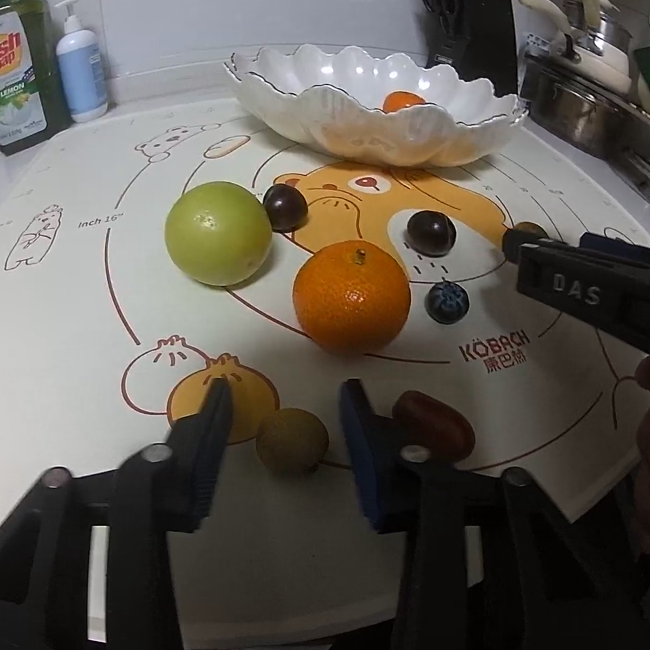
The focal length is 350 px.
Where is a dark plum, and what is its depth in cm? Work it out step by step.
Pixel: (285, 206)
Edges: (277, 183), (295, 231)
Span in pixels = sqrt((295 - 277)**2 + (231 - 183)**2) = 51 px
Actual span ~ 2.9 cm
Depth = focal length * actual span / span in pixels = 350 * 2.9 / 51 = 19.9 cm
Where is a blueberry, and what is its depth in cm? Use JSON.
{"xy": [447, 301], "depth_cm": 14.7}
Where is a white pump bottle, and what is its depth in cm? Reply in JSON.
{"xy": [80, 72], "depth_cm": 32.9}
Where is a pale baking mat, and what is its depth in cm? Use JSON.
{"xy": [22, 311], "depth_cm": 15.7}
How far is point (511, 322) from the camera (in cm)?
15.4
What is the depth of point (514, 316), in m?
0.157
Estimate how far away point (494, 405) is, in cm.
12.4
